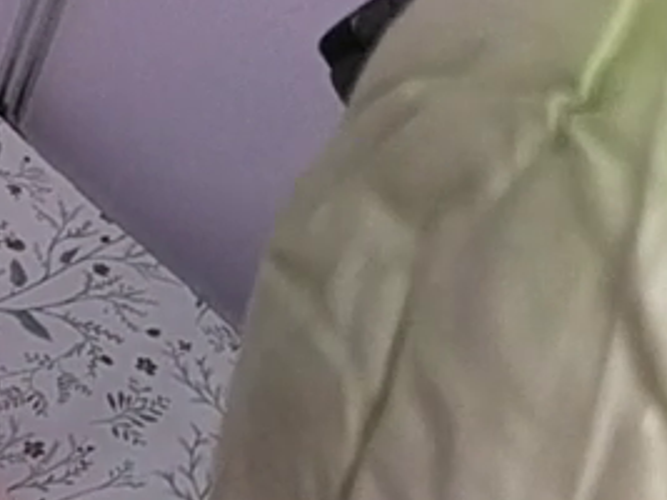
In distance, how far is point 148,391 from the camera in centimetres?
60.2

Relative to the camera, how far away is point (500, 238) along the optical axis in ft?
0.178

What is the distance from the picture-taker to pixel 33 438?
0.519 metres

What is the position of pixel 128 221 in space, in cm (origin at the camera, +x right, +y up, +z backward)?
(-19.7, 2.8, -80.5)

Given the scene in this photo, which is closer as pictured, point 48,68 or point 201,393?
point 201,393

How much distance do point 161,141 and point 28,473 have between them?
1.185 feet

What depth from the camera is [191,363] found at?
2.125 ft

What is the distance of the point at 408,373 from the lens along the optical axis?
56mm

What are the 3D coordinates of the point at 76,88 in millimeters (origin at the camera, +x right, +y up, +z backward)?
(-254, 157, -804)

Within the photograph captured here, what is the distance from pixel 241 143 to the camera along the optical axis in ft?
2.389

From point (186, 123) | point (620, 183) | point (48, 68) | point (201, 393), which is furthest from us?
point (48, 68)

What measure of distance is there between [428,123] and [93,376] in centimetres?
56.7

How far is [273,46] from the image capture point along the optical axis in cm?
69.2

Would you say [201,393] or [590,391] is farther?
[201,393]

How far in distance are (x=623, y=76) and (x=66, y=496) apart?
1.663ft

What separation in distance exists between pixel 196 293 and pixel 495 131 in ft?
2.220

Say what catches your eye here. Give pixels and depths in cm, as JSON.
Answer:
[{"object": "radish", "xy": [555, 423], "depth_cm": 5.3}]

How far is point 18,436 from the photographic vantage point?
0.514 meters
